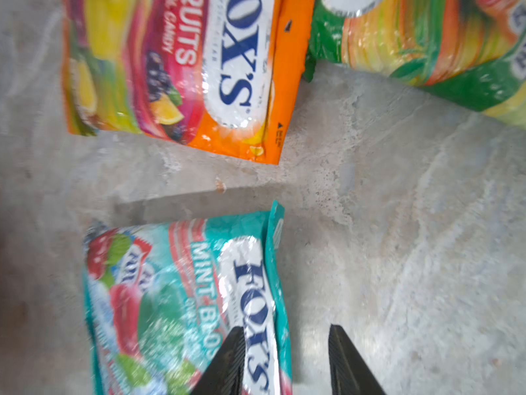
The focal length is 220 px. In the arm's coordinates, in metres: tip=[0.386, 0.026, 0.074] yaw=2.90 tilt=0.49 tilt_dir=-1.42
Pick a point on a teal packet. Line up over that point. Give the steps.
Teal packet: pixel (183, 280)
Spot straight below the gripper: (300, 289)
Gap right in the image ~ -0.066 m
Gap up in the image ~ 0.013 m
Image right, in the arm's axes = (cos(yaw), sin(yaw)) = (cos(2.90), sin(2.90)) = (-0.971, 0.239)
Image up, in the arm's axes = (-sin(yaw), cos(yaw)) = (-0.239, -0.971)
Move = gap right * image right + gap up * image up = -0.066 * (-0.971, 0.239) + 0.013 * (-0.239, -0.971) = (0.061, -0.028) m
Goal = tip + move = (0.386, 0.026) + (0.061, -0.028) = (0.447, -0.002) m
Distance to move = sqrt(0.061**2 + (-0.028)**2) = 0.067 m
Lined up already (within 0.02 m)? 0.067 >= 0.02, so no
